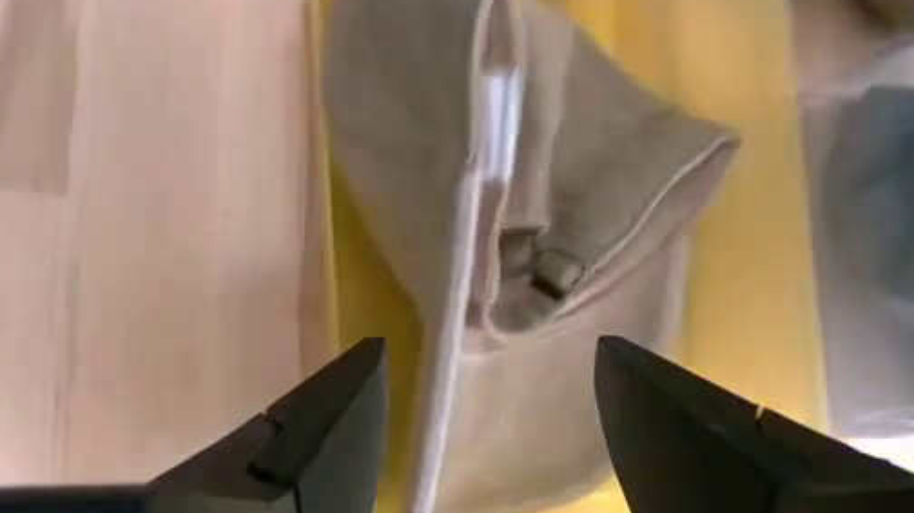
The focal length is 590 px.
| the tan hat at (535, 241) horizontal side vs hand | right |
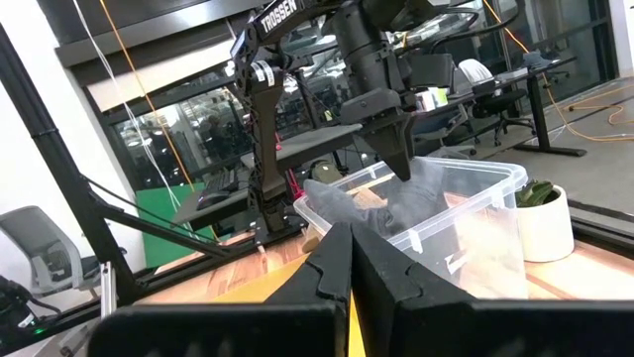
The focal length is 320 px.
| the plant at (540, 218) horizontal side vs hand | right |
